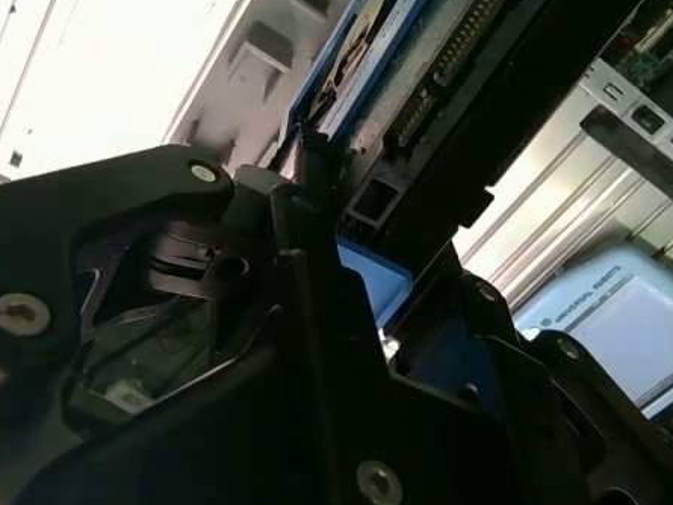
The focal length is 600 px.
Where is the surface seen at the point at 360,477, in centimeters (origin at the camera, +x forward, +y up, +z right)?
(6.6, -2.4, 0.3)

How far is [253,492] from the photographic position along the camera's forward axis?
0.217 feet

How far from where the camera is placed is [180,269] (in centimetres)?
10.6

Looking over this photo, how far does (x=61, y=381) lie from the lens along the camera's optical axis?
67mm

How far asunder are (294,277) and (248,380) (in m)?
0.018

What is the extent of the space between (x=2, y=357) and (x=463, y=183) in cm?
8.9

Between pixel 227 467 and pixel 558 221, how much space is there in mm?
549

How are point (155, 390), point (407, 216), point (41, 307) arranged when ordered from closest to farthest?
point (41, 307), point (407, 216), point (155, 390)

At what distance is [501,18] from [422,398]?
0.226ft

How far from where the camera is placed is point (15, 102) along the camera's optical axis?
0.481 meters

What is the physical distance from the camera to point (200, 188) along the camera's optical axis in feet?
0.338

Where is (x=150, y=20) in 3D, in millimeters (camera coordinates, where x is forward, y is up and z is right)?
(447, 178, -142)

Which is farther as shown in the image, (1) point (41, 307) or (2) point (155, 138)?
(2) point (155, 138)

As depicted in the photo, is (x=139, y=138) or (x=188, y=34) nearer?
(x=188, y=34)

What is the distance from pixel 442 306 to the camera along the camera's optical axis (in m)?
0.128

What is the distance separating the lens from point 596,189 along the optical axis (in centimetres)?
54.9

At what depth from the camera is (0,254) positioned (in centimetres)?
7.2

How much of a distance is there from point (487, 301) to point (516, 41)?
5.2 centimetres

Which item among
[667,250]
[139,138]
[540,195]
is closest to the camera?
[139,138]

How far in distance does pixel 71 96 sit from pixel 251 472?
1.594 feet

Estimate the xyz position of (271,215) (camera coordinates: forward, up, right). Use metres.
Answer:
(0.113, 0.007, -0.012)

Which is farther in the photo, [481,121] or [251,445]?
[481,121]

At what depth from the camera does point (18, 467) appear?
0.208 feet
